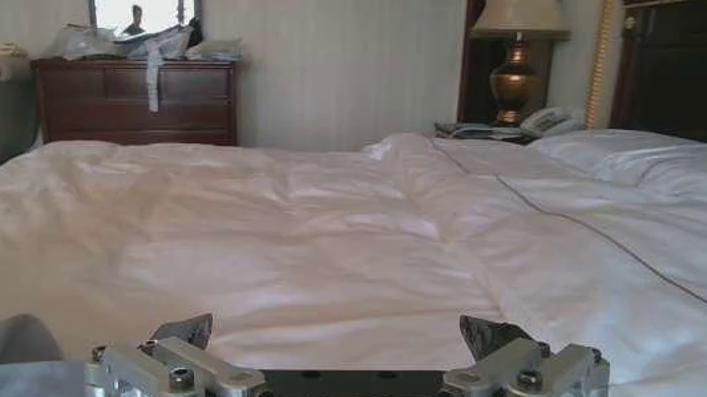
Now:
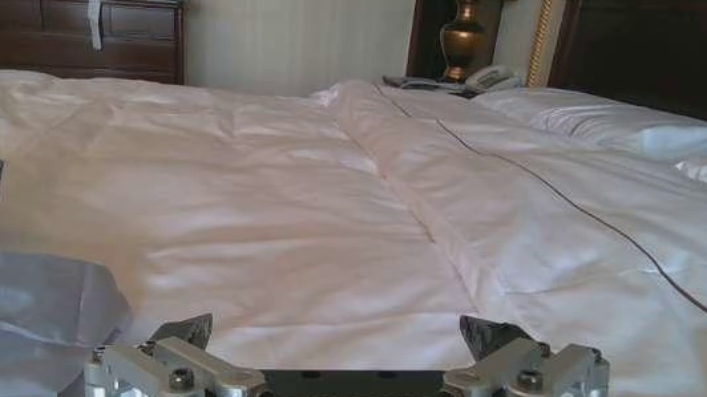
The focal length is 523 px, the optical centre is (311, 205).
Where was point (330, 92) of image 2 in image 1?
[382, 145]
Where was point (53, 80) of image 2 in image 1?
[116, 148]
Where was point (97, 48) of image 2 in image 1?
[155, 111]
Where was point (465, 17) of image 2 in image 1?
[516, 61]
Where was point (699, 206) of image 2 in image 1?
out of view
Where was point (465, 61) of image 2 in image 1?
[518, 104]
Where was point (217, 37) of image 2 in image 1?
[268, 93]
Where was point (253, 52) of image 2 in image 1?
[303, 105]
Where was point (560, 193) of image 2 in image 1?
[640, 259]
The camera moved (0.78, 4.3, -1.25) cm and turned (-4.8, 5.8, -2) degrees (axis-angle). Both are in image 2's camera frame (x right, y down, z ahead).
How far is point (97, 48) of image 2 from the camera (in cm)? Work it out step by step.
Same point in image 1: (155, 111)
Lens distortion: small
Corrected for the turn = (155, 111) rotated by (4.8, -5.8, 2) degrees = (96, 54)
Shift in y = 54 − 48 = 6 px, too small to triangulate
Estimated depth ≈ 294.5 cm
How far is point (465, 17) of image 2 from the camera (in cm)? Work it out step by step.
Same point in image 1: (516, 61)
Lens distortion: small
Corrected for the turn = (516, 61) rotated by (4.8, -5.8, 2) degrees = (467, 25)
Shift in y = 25 − 17 = 8 px, too small to triangulate
Estimated depth ≈ 246.1 cm
